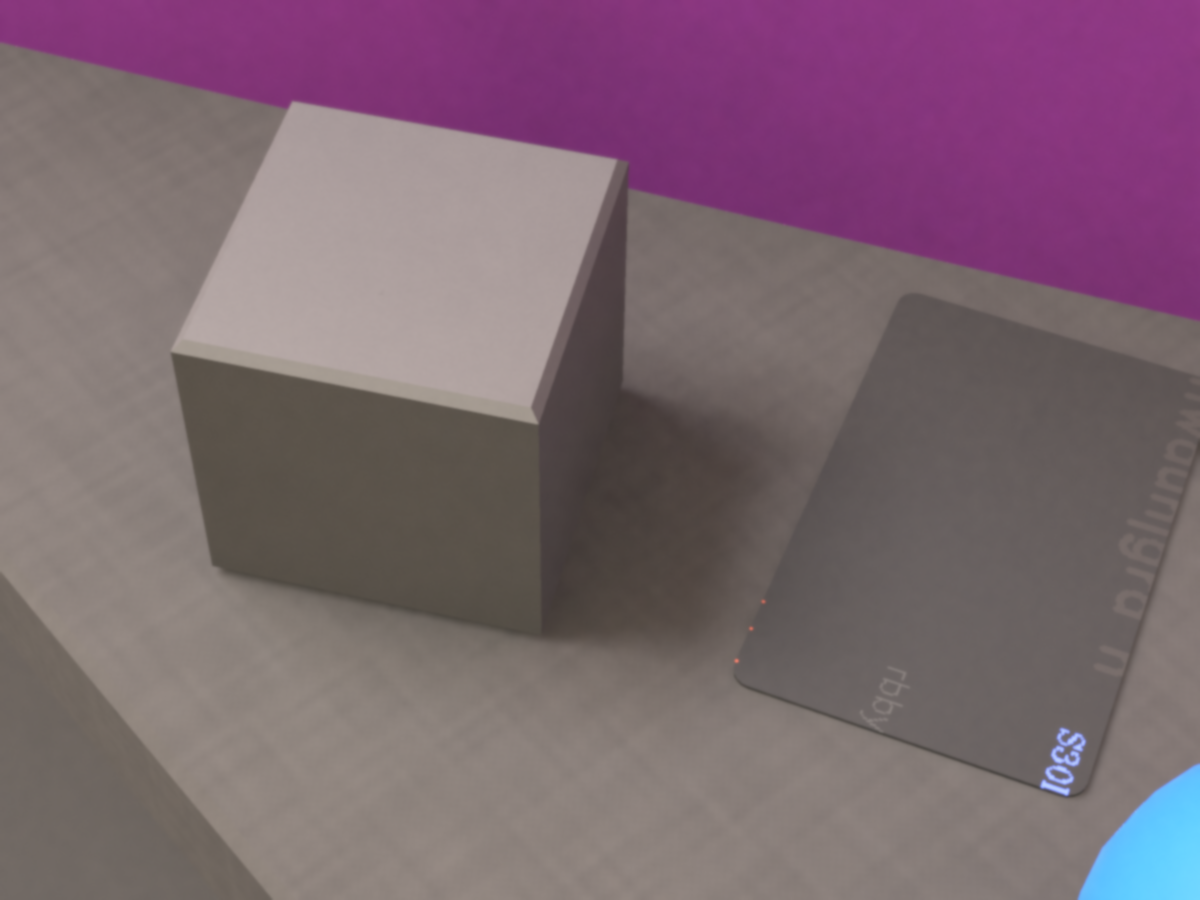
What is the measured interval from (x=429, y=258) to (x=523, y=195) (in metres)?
0.018

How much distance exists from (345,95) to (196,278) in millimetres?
46

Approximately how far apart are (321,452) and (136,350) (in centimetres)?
7.2

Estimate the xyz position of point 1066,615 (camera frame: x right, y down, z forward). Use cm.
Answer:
(7.1, 2.5, 35.7)

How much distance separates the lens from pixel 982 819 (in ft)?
1.101

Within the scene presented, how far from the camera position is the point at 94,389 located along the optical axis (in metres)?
0.385

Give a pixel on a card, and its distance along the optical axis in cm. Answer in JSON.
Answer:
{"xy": [980, 544], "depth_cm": 36.6}

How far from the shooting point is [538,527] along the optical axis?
33.3cm

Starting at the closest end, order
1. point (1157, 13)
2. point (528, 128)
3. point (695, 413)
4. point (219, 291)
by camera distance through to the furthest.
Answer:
point (219, 291) → point (1157, 13) → point (695, 413) → point (528, 128)

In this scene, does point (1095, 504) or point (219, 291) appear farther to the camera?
point (1095, 504)

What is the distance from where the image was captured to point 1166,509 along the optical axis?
370 mm

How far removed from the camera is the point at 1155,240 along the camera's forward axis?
387 millimetres

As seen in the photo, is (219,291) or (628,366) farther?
(628,366)

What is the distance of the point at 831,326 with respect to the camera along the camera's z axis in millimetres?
395

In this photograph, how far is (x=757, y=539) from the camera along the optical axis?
1.203ft

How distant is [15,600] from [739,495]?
114mm

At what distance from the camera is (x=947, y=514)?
0.369 meters

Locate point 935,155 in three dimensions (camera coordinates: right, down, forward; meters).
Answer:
(0.055, -0.048, 0.388)
